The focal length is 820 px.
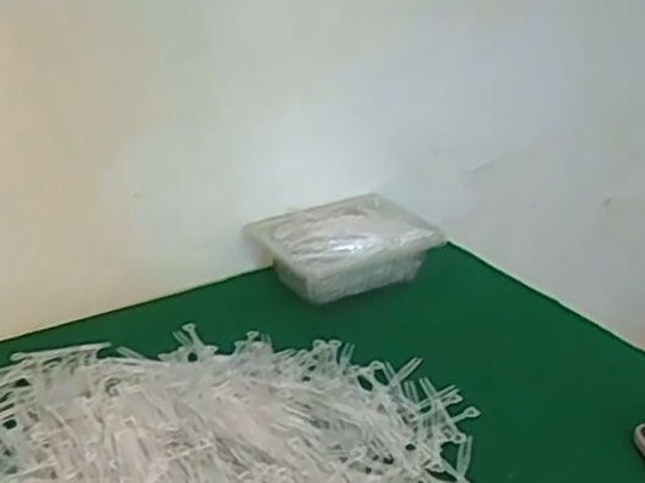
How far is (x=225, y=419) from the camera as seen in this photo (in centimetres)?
62.9

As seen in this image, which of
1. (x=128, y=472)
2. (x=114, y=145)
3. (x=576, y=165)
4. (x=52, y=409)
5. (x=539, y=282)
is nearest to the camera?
(x=128, y=472)

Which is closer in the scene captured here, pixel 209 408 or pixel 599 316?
pixel 209 408

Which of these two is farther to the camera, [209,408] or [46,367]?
[46,367]

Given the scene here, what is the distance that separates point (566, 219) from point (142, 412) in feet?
2.680

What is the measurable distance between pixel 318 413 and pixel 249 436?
61 mm

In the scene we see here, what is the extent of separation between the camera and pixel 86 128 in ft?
2.966

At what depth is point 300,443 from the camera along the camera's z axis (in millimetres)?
607

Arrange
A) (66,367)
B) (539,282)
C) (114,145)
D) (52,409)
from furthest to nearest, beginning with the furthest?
(539,282), (114,145), (66,367), (52,409)

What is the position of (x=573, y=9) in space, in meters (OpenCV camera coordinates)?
(0.421, -0.389, 1.354)

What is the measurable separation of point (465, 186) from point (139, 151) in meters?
0.589

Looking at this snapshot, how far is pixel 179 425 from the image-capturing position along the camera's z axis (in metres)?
0.620

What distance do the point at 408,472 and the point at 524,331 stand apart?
1.007 feet

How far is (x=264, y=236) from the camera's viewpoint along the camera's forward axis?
84.6cm

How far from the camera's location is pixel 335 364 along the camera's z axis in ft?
2.365

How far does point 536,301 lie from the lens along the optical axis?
33.08 inches

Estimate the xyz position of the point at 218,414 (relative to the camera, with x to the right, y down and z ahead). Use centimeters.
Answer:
(-8.1, 13.4, 63.3)

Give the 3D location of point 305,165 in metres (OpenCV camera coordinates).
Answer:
(-0.023, -0.101, 1.090)

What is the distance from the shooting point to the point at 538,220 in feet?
4.155

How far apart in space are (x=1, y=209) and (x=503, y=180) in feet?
2.391

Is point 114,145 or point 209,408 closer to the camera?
point 209,408

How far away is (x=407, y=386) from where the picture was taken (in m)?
0.701
